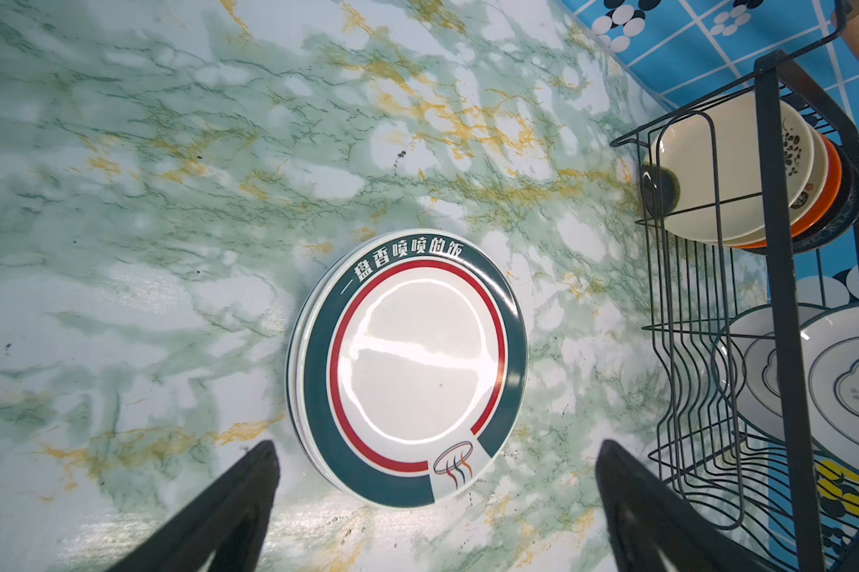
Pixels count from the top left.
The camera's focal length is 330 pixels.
Is the rack at (795, 496) on the left or right of the gripper as seen in the photo?
[A] right
[B] left
[A]
What distance separates the rack at (795, 496) from the camera?
[A] 25.3 cm
[B] 12.3 cm
[A]
